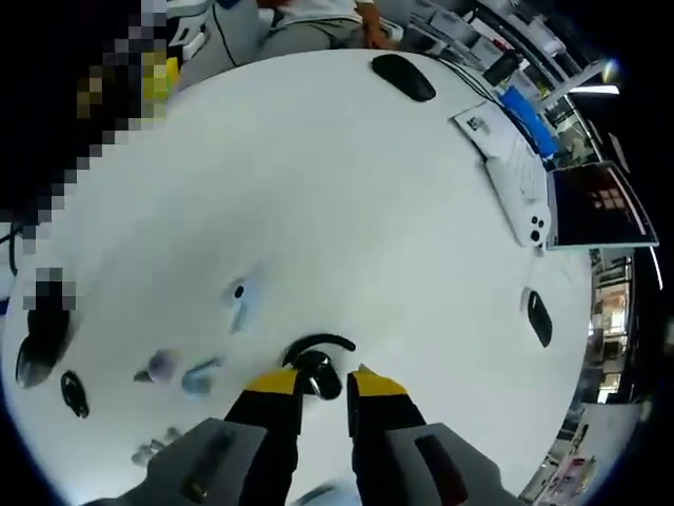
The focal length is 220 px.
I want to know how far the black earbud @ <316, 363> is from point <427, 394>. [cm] 10.0 centimeters
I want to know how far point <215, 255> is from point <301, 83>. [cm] 19.5 centimeters
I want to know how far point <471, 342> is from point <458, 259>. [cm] 7.7 centimeters
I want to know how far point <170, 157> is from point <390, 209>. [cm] 18.2 centimeters
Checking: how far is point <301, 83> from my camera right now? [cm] 17.3 centimeters
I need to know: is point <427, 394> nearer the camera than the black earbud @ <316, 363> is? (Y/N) N
